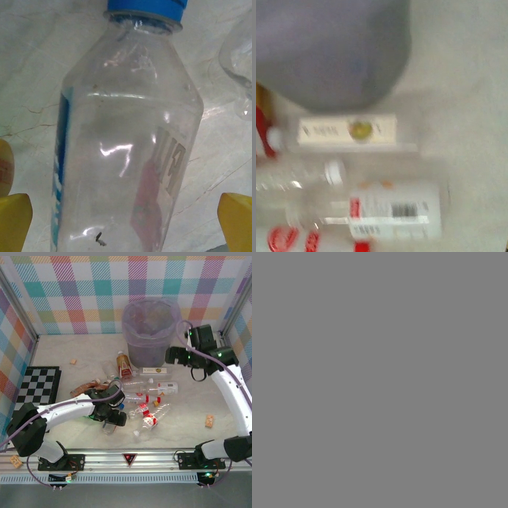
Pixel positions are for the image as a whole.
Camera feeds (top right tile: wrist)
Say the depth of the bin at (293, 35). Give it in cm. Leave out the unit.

18.1

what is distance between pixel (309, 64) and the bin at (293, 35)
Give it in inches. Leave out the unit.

2.7

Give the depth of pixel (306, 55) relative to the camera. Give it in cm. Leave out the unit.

23.0

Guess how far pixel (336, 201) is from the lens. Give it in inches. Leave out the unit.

15.3

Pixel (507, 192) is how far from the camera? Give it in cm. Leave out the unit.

36.4

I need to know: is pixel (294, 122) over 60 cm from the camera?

no

